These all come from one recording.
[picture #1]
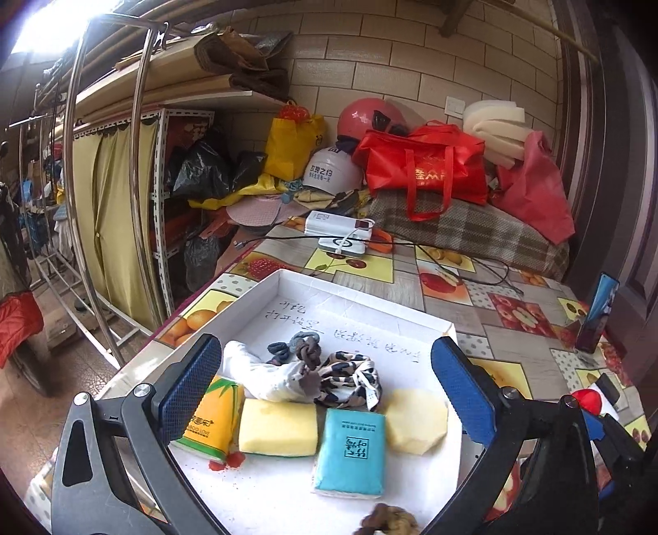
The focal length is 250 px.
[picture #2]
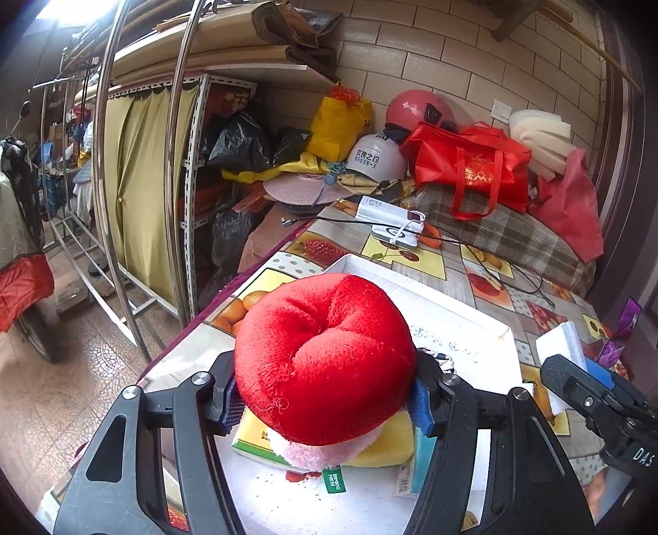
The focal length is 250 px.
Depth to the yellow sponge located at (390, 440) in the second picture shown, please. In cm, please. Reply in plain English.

The yellow sponge located at (390, 440) in the second picture shown sits about 13.9 cm away.

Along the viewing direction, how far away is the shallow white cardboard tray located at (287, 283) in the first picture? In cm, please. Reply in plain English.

It's roughly 34.6 cm from the lens.

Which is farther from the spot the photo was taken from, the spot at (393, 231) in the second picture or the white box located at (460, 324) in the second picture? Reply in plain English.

That's the spot at (393, 231) in the second picture.

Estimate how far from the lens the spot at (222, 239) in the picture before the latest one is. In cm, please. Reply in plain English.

86.7 cm.

